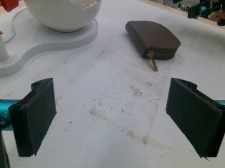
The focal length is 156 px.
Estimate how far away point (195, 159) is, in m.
0.168
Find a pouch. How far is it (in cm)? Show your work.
Pixel: (153, 39)
Endpoints: (131, 40), (178, 40)
Span in pixels = 178 - 131 = 47 px
Physical span ≈ 9.1 cm
Depth = focal length · physical span / span in pixels = 156 · 9.1 / 47 = 30.2 cm
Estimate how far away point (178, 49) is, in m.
0.336
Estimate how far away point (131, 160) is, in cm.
15.8
